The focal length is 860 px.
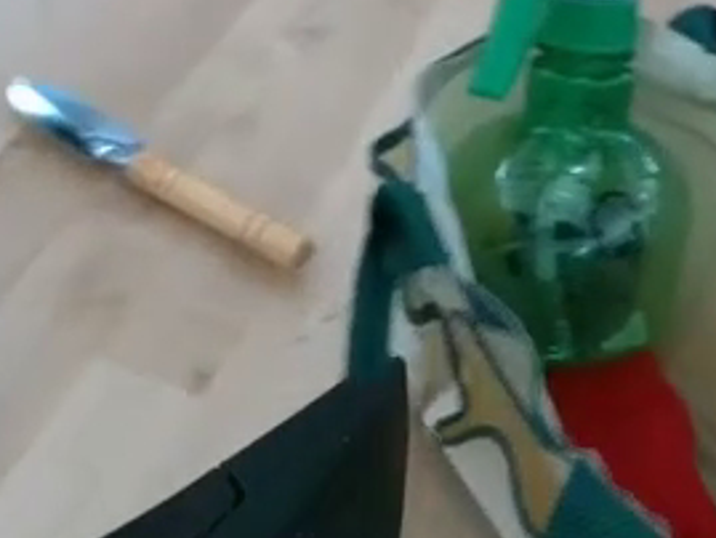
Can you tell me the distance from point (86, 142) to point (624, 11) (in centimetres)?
25.6

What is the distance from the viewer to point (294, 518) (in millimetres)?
68

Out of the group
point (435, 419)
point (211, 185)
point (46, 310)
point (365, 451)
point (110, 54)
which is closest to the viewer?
point (365, 451)

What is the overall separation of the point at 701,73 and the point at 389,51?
0.229 metres

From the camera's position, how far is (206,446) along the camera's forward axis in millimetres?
336

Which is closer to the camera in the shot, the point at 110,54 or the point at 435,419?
the point at 435,419

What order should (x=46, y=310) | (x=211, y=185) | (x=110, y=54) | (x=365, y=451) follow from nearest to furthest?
(x=365, y=451)
(x=46, y=310)
(x=211, y=185)
(x=110, y=54)

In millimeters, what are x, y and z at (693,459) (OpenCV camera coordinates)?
(119, 68, 295)

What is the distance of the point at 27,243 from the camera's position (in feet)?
1.268

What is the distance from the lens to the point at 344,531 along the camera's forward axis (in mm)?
79

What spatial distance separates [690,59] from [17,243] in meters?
0.282

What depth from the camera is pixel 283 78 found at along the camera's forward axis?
0.457 metres

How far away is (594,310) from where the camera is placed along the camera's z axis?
0.273 metres

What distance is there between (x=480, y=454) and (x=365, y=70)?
27.3 cm

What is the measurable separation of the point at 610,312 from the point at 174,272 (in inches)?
7.53

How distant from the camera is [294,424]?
8.7cm

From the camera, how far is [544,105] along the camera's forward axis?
0.842ft

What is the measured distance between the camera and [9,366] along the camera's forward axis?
1.156 ft

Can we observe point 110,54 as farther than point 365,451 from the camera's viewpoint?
Yes

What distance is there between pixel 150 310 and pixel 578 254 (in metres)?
0.188

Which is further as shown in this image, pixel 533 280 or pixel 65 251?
pixel 65 251

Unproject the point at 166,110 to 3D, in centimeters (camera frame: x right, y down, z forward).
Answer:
(-9.2, -7.8, 43.8)

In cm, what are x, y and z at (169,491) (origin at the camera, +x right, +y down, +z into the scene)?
(-6.6, 7.9, 32.6)
